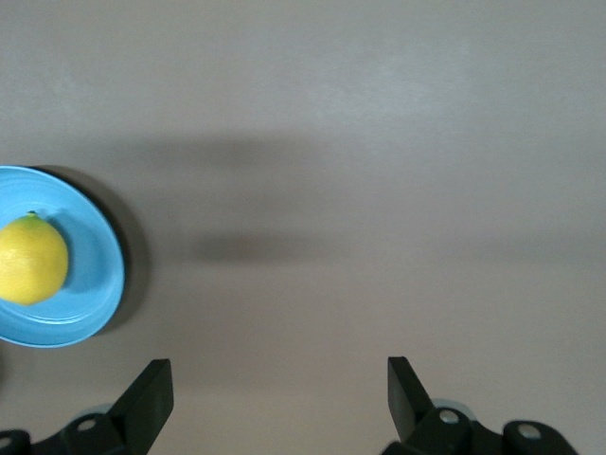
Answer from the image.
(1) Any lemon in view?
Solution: yes
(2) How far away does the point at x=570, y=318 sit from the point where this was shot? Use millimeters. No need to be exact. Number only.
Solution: 404
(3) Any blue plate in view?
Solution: yes
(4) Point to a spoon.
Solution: not found
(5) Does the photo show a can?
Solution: no
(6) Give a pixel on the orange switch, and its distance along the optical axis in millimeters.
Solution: no orange switch in this image
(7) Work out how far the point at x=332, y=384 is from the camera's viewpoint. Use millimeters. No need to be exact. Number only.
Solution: 435
